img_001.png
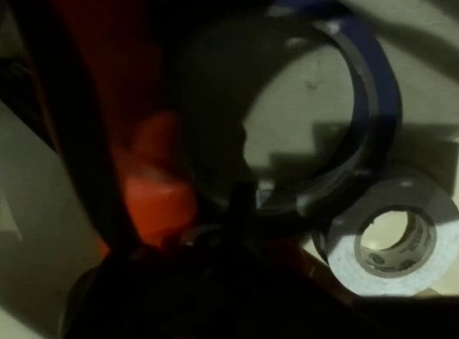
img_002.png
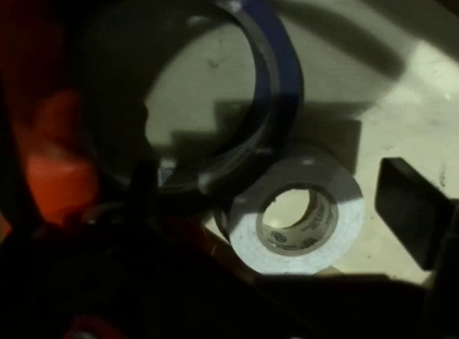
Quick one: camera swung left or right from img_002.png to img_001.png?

left

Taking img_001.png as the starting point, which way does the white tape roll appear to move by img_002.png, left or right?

left

